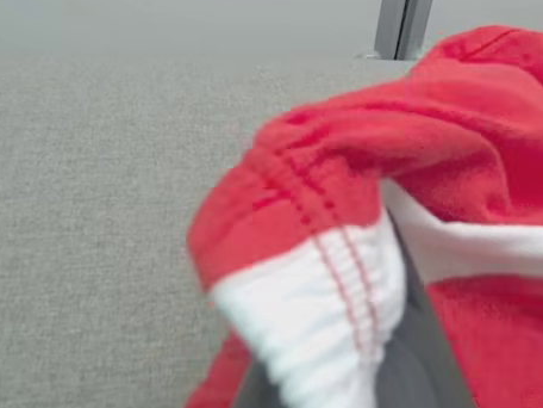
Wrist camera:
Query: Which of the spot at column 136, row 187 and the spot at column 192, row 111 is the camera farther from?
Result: spot at column 192, row 111
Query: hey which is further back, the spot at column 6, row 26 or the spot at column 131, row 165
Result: spot at column 6, row 26
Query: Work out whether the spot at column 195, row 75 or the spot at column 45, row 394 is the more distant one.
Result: spot at column 195, row 75
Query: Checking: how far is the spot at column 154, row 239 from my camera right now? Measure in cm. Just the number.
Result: 24.1
